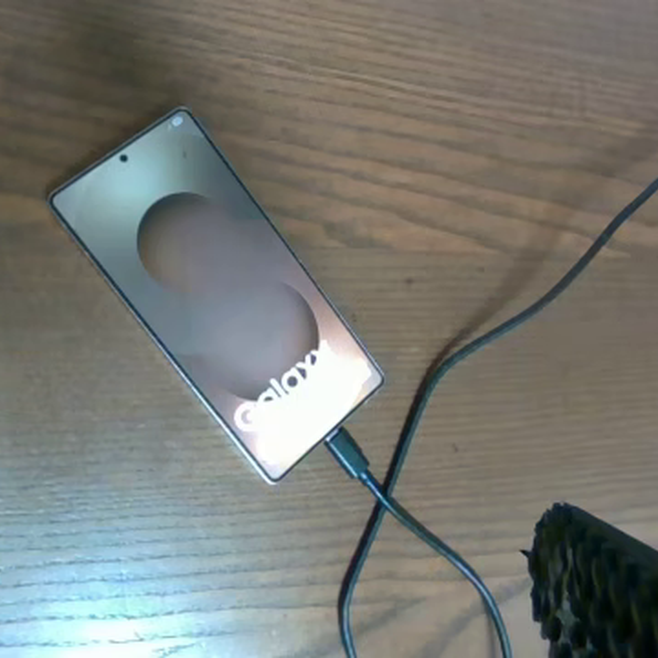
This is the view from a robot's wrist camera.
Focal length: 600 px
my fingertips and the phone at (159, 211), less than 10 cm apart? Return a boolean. false
